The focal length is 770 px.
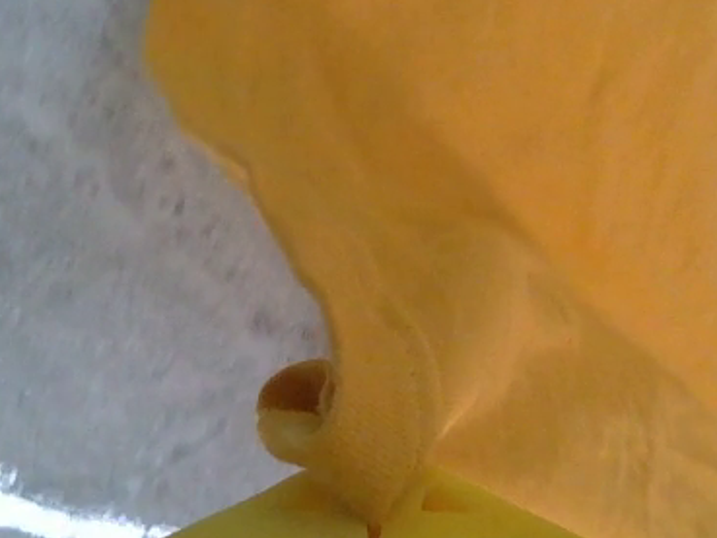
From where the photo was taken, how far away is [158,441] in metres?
0.179

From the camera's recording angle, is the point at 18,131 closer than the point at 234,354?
Yes

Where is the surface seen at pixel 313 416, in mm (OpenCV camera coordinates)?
(-5, 17, 88)

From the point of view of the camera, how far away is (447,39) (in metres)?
0.186

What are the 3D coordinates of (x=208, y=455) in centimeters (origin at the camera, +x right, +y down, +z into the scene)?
(-3.6, 4.5, 18.6)

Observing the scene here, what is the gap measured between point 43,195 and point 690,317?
7.98 inches

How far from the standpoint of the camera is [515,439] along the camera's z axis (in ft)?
0.729

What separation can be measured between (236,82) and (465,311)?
0.269 feet

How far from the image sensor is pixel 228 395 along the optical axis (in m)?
0.184

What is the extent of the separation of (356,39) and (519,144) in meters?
0.055

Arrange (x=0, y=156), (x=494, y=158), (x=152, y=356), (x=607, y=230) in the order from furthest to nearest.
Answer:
(x=607, y=230)
(x=494, y=158)
(x=152, y=356)
(x=0, y=156)

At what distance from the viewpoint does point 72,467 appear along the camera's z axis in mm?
170

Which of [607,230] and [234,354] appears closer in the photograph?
[234,354]

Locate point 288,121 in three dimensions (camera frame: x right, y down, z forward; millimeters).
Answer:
(-16, -34, 173)

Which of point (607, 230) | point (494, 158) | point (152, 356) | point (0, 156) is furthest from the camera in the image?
point (607, 230)

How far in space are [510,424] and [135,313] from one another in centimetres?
11.2

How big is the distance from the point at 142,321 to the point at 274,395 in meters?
0.086

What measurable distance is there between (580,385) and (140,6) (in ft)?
0.533

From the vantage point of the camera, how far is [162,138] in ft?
0.529

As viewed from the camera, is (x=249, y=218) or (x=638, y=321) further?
(x=638, y=321)

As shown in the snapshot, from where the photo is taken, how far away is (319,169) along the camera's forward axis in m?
0.180

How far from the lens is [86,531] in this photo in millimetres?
176

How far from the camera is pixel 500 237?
0.206m
